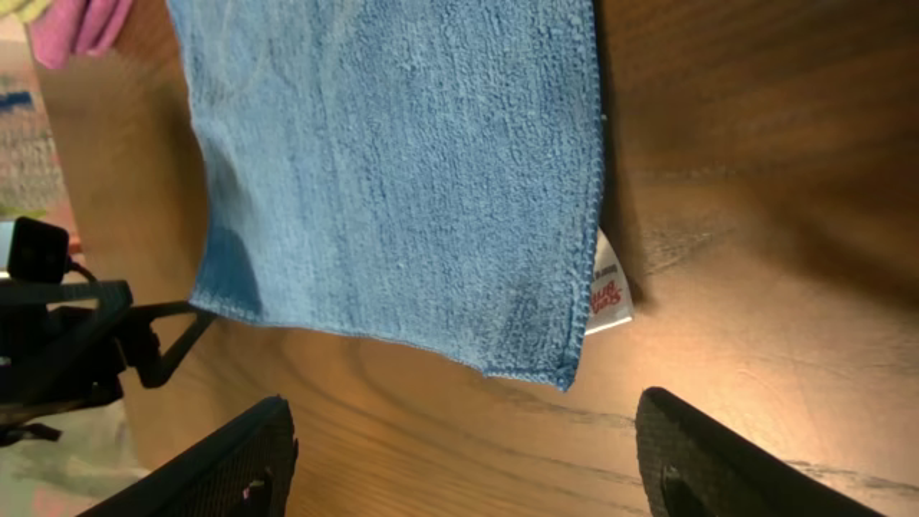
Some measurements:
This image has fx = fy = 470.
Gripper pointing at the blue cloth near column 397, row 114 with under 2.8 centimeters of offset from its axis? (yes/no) No
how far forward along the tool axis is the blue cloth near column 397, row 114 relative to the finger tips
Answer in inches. 5.0 inches
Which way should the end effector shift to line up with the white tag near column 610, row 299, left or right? Right
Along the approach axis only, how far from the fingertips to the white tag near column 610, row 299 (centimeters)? 5.4 centimeters
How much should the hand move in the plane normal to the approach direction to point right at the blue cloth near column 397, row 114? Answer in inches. 1.0 inches left; 1.8 inches up
